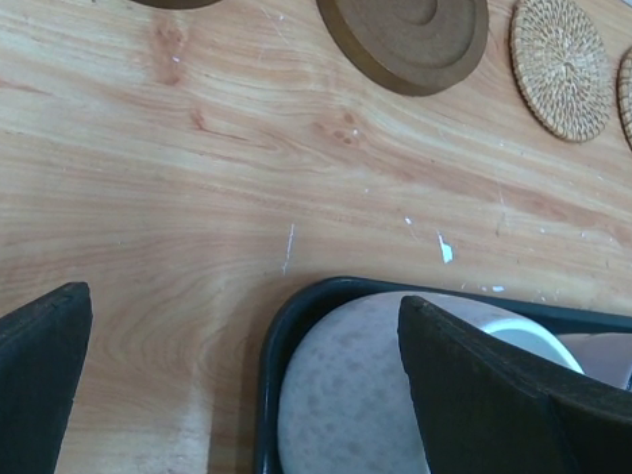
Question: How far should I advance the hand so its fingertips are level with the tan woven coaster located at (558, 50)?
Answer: Approx. 221 millimeters.

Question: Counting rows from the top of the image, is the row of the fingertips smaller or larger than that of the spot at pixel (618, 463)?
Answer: Smaller.

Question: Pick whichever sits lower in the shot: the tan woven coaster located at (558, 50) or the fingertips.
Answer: The fingertips.

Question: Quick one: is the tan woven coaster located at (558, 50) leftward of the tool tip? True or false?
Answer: False.

